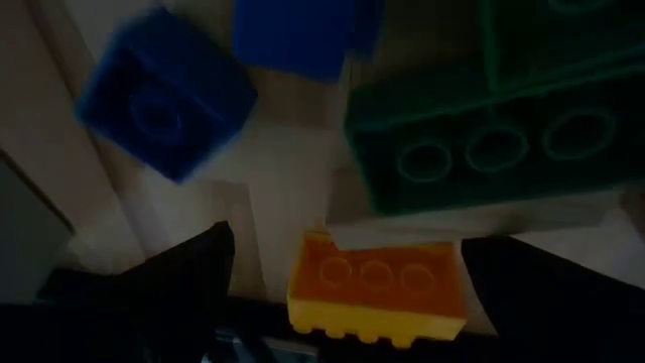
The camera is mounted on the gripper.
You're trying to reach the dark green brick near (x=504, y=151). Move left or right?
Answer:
For the dark green brick near (x=504, y=151), it's right.
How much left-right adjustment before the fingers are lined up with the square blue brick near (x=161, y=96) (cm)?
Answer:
My estimate is 4.9 cm to the left.
